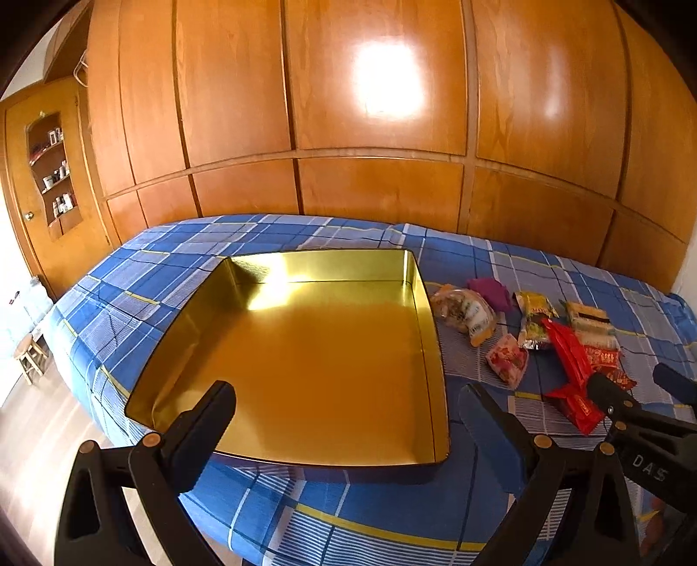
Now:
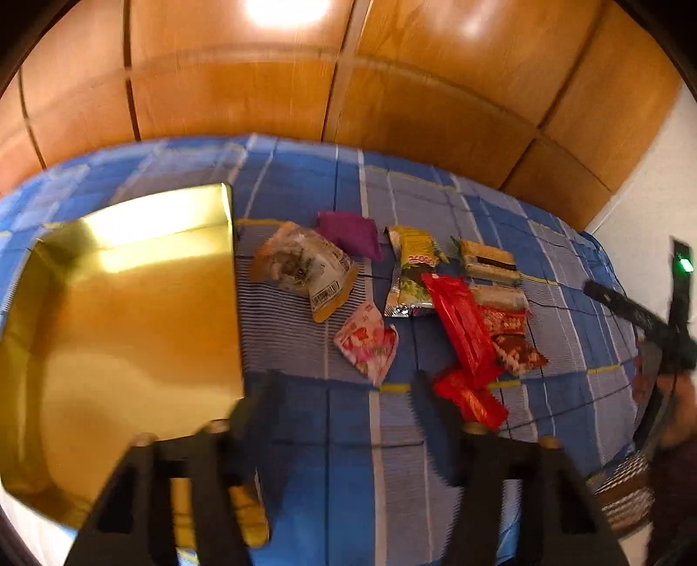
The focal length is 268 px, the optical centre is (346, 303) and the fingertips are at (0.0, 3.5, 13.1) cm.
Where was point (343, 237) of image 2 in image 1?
[487, 295]
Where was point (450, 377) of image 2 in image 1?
[563, 389]
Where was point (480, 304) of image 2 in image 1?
[583, 344]
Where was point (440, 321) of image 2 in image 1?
[555, 352]
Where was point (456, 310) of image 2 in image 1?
[567, 343]
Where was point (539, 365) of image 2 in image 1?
[629, 386]
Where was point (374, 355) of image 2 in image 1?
[513, 366]
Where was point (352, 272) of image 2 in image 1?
[494, 318]
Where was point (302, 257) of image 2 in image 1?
[463, 303]
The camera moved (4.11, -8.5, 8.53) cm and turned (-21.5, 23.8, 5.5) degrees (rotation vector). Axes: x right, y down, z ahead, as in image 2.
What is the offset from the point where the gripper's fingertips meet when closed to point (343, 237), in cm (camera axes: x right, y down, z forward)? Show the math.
In image 1: (487, 295)
Lens distortion: large, but it mostly cancels out here
With the camera's turn undone = (487, 295) rotated by (21.5, -23.8, -5.5) degrees = (364, 186)
Parallax in y = 186 - 237 = -51 px
Pixels from centre = 186 - 303 = -117 px
Depth = (focal length * move down - pixels from centre * move ahead) / parallax = (268 * (-8.5) - (-117) * 8.53) / (-51) = (-2278 - (-998.01)) / (-51) = -1279.99 / (-51) = 25.1 cm
Right of the camera = (x - centre x) * depth / focal length = (343 - 346) * 25.1 / 268 = -0.3 cm
Down from the camera = (y - centre y) * depth / focal length = (237 - 303) * 25.1 / 268 = -6.2 cm
From the fingertips = (right, down, depth) - fingertips = (-0.3, -6.2, 25.1) - (0.0, 3.5, 13.1) = (-0.3, -9.7, 12.0) cm
Between the fingers? no
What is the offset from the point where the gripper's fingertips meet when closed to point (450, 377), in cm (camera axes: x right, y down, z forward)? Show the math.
In image 1: (563, 389)
Lens distortion: too large to triangulate
Depth by eye ≈ 20.3 cm
Right of the camera ≈ 8.6 cm
Down from the camera ≈ 6.1 cm
From the fingertips = (right, down, depth) - fingertips = (8.6, 6.1, 20.3) - (0.0, 3.5, 13.1) = (8.6, 2.6, 7.2) cm
Between the fingers? no
